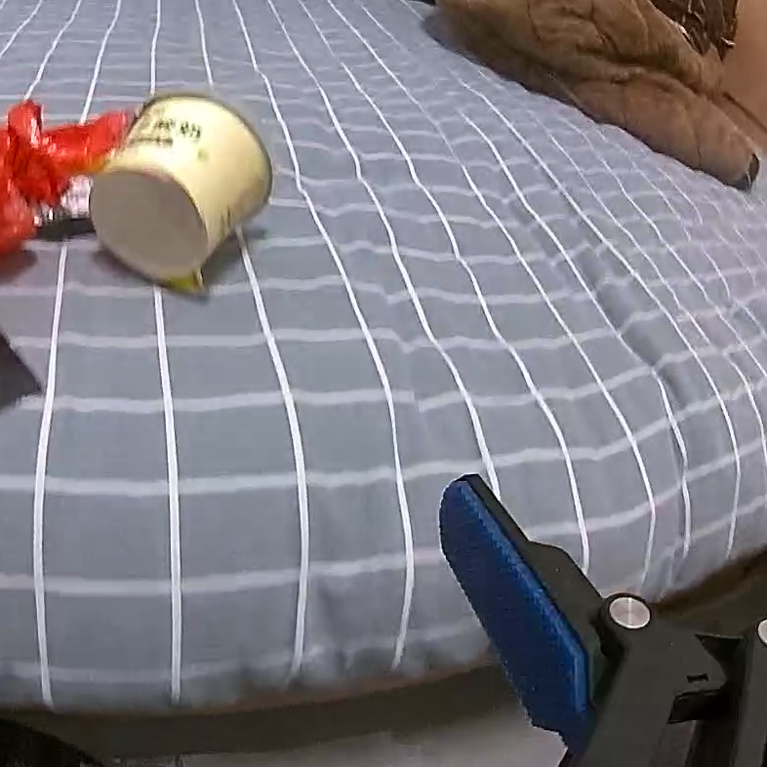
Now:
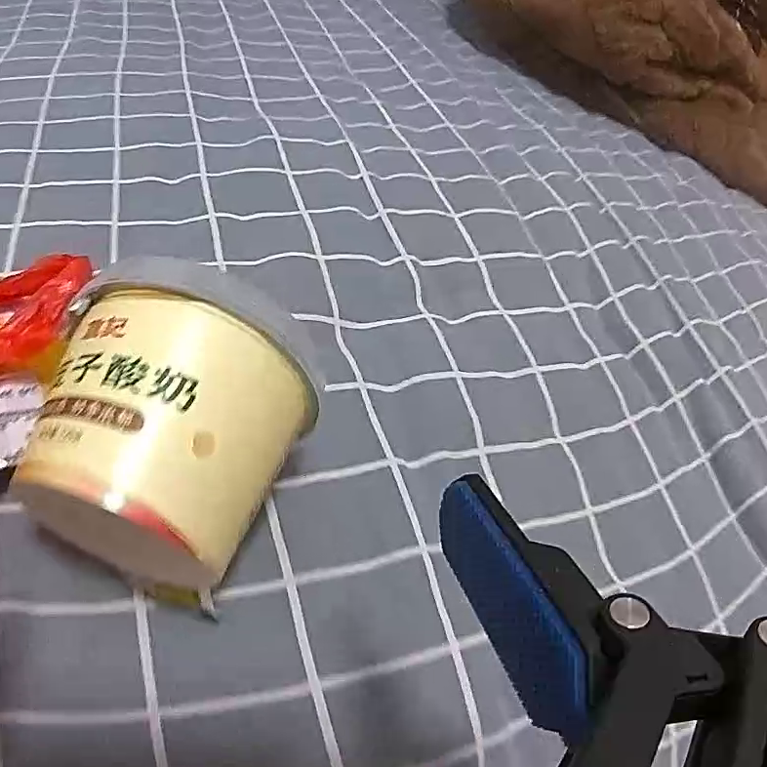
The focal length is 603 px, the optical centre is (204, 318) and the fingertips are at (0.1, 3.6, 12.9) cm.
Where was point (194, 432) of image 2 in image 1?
[198, 149]
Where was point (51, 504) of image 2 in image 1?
[114, 195]
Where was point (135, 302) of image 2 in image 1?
[171, 101]
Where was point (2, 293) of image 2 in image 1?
[80, 130]
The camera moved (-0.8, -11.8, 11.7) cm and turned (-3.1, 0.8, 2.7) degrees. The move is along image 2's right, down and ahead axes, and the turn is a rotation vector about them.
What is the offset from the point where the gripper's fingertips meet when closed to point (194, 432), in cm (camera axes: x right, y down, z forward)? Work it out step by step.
In image 1: (198, 149)
Lens distortion: small
Corrected for the turn = (198, 149) rotated by (3.1, -0.8, -2.7) degrees = (181, 114)
Parallax in y = 114 − 432 = -318 px
Pixels from centre = 114 − 318 = -204 px
Depth = (focal length × move down − pixels from centre × move ahead) / parallax = (603 × (-11.8) − (-204) × 11.7) / (-318) = (-7115.4 − (-2386.8)) / (-318) = -4728.6 / (-318) = 14.9 cm
Right of the camera = (x − centre x) × depth / focal length = (194 − 204) × 14.9 / 603 = -0.2 cm
Down from the camera = (y − centre y) × depth / focal length = (432 − 318) × 14.9 / 603 = 2.8 cm
From the fingertips = (right, down, depth) − fingertips = (-0.2, 2.8, 14.9) − (0.1, 3.6, 12.9) = (-0.3, -0.8, 2.0) cm
Would closing now pinch that exact spot? no
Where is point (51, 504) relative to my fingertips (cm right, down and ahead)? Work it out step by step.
In image 1: (114, 195)
Lens distortion: small
Corrected for the turn = (114, 195) rotated by (3.1, -0.8, -2.7) degrees = (98, 165)
Parallax in y = 165 − 504 = -339 px
Pixels from centre = 165 − 318 = -153 px
Depth = (focal length × move down − pixels from centre × move ahead) / parallax = (603 × (-11.8) − (-153) × 11.7) / (-339) = (-7115.4 − (-1790.1)) / (-339) = -5325.3 / (-339) = 15.7 cm
Right of the camera ≈ -4.2 cm
Down from the camera ≈ 5.1 cm
From the fingertips = (right, down, depth) − fingertips = (-4.2, 5.1, 15.7) − (0.1, 3.6, 12.9) = (-4.3, 1.5, 2.8) cm
Would closing now pinch that exact spot? no
